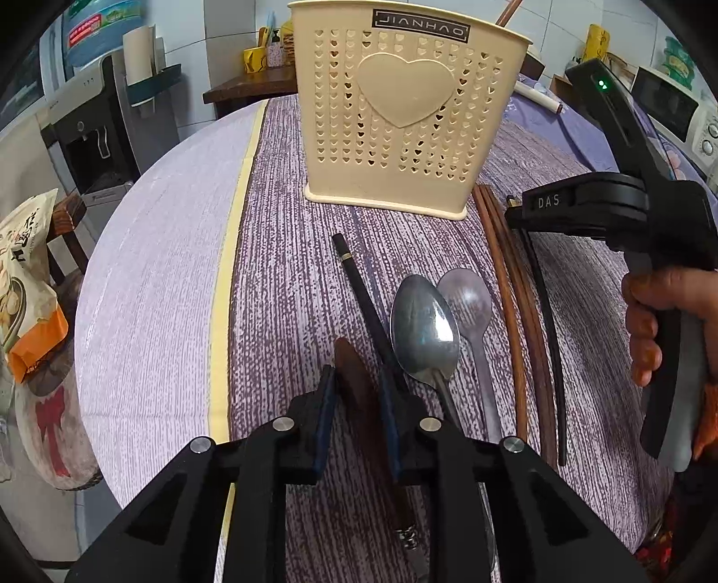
Nearer to camera: the spot at pixel [514, 119], or the spot at pixel [339, 202]? -> spot at pixel [339, 202]
Nearer to camera: the spot at pixel [474, 107], or the spot at pixel [409, 430]? -> spot at pixel [409, 430]
Nearer to camera: the spot at pixel [317, 128], or the spot at pixel [318, 472]? -> spot at pixel [318, 472]
Quick one: depth of the spot at pixel [267, 206], in inches? Just the number. -> 7.9
